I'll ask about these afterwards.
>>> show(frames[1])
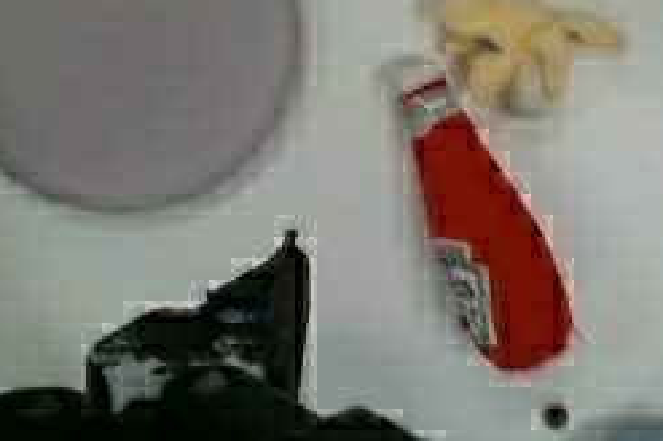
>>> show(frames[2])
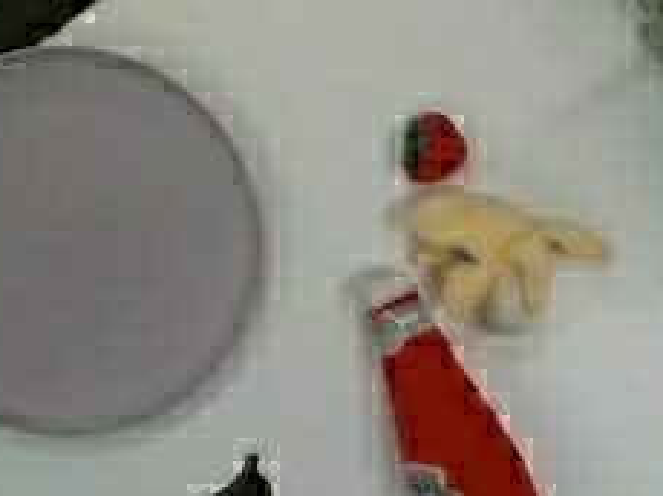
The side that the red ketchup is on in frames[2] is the right.
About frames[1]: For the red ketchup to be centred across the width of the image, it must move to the left.
